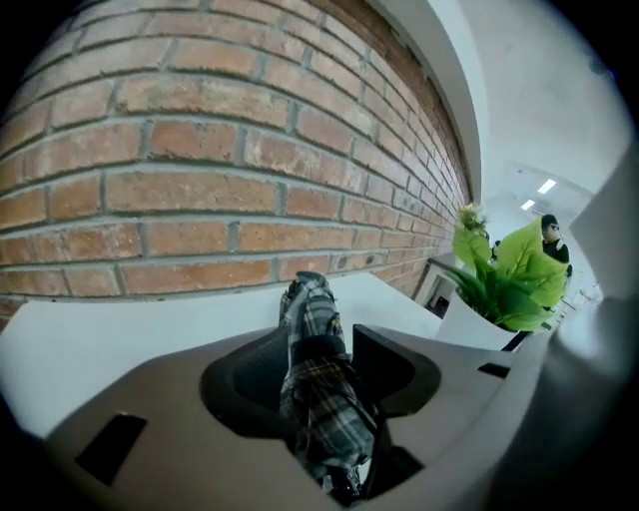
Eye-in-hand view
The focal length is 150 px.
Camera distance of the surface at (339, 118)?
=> The distance between the lens and the surface at (339, 118) is 217 mm.
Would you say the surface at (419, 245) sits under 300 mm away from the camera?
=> no
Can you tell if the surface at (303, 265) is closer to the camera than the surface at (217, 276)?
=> no
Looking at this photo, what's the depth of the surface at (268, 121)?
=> From where the picture was taken, the surface at (268, 121) is about 167 mm away.
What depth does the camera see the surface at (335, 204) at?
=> The surface at (335, 204) is at a depth of 294 mm.
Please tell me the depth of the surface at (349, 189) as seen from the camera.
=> The depth of the surface at (349, 189) is 297 mm.
